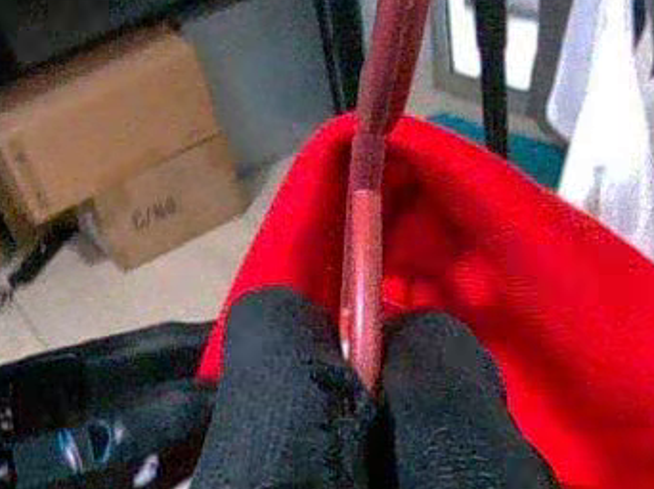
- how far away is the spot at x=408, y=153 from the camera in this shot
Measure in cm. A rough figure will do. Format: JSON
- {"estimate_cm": 11}
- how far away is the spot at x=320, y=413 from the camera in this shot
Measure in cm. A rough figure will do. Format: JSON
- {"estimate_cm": 7}
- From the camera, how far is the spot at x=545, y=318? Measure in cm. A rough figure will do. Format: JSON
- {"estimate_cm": 12}
